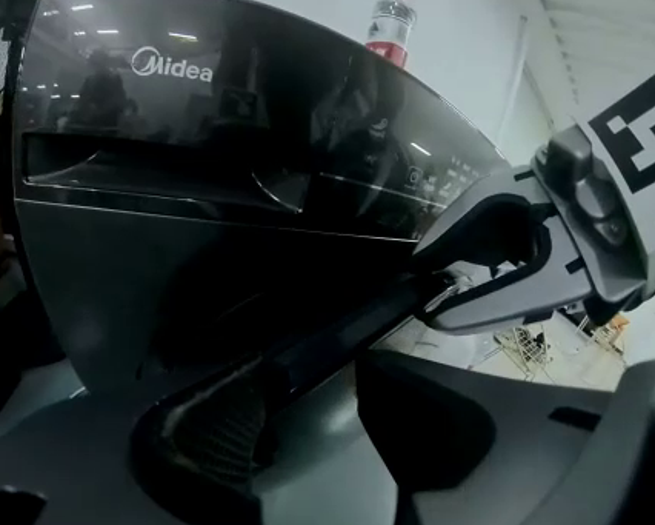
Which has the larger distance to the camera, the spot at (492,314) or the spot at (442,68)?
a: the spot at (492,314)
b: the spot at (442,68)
b

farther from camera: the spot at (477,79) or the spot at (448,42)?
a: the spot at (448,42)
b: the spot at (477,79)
b

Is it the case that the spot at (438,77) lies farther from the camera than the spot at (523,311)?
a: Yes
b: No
a

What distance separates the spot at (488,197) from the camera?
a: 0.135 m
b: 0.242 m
a

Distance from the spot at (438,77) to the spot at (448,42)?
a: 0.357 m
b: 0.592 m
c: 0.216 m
c

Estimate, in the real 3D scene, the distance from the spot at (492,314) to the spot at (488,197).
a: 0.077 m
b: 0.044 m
a

